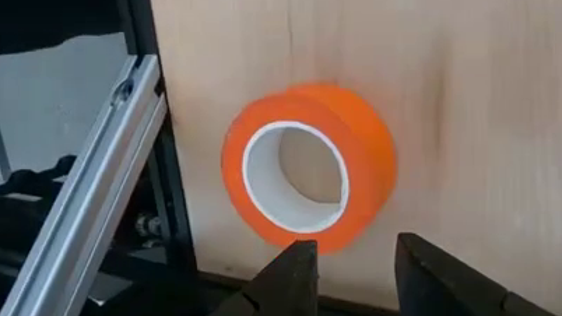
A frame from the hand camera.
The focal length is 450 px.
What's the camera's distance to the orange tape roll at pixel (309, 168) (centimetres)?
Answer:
18.1
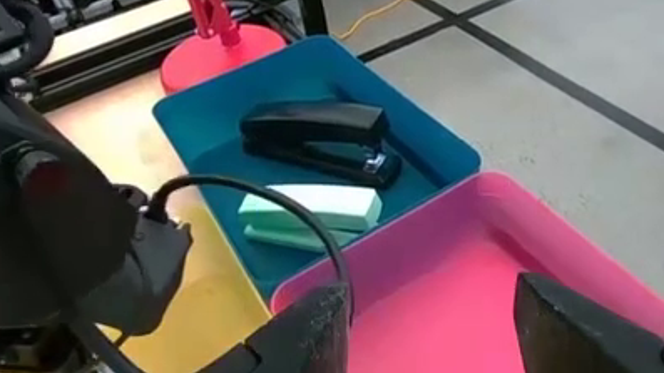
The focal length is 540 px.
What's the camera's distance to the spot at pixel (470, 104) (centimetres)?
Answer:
187.8
